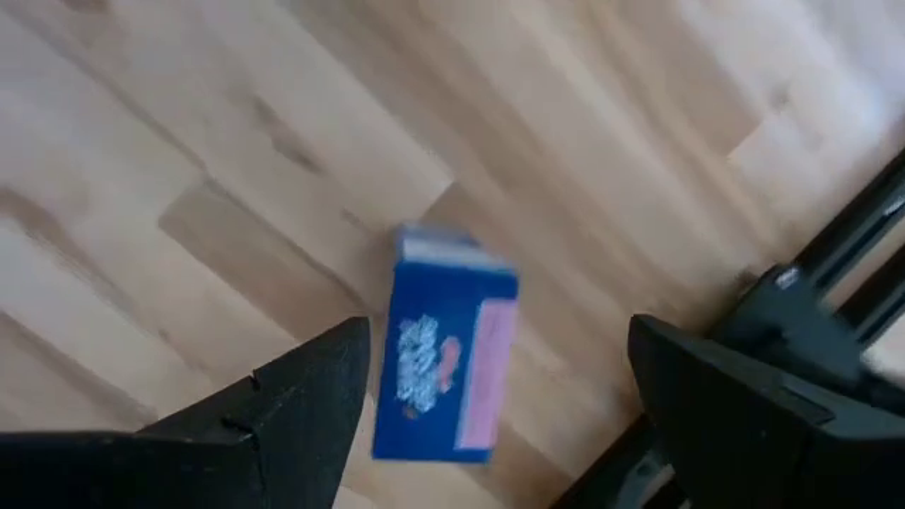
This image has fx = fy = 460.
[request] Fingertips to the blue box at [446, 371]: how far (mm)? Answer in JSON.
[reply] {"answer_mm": 53}
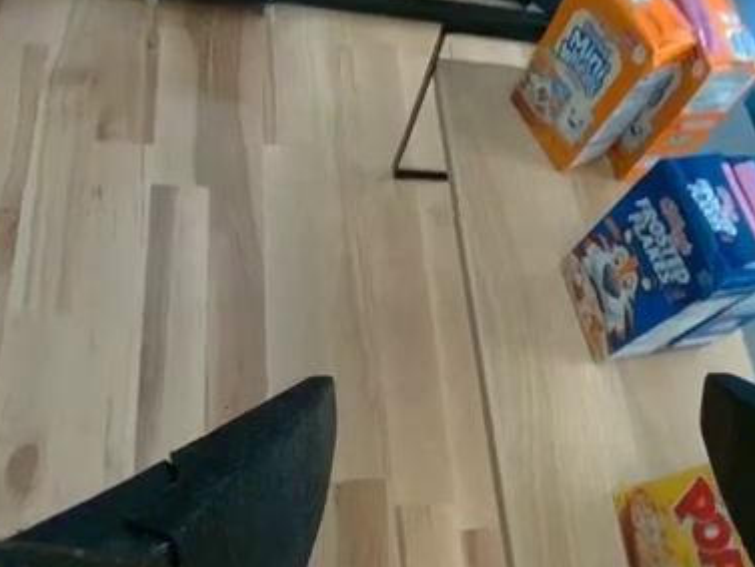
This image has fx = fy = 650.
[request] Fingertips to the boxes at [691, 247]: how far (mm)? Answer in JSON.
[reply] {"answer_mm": 234}
